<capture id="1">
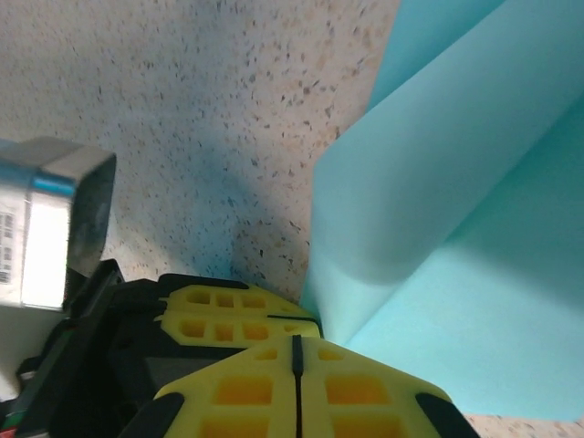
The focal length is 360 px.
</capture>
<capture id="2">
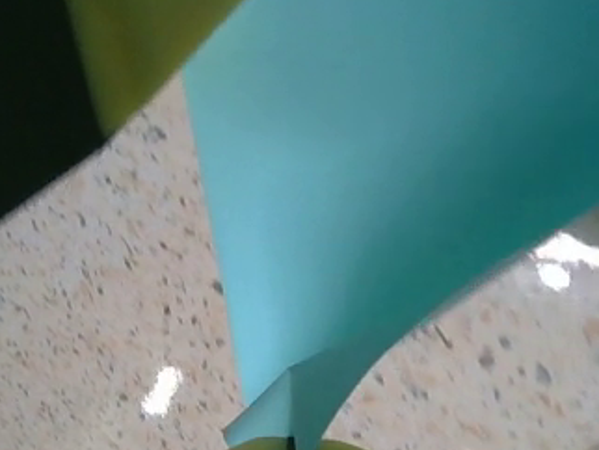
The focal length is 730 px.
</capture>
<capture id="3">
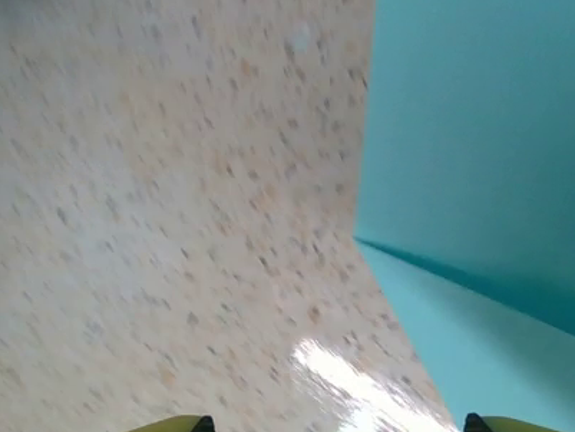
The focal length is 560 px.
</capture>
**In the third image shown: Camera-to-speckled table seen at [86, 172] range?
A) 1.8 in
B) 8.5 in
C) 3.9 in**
B

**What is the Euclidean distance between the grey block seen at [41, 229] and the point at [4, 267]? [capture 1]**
0.6 in

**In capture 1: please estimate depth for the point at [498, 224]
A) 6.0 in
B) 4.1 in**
B

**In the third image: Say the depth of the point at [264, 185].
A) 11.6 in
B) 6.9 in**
B

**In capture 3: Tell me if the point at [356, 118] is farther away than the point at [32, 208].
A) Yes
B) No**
B

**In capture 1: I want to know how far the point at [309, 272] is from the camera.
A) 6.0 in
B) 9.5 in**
A

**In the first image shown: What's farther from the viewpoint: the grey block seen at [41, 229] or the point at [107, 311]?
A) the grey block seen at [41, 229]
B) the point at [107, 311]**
B

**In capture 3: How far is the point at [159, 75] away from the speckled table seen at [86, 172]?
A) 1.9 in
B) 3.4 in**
A

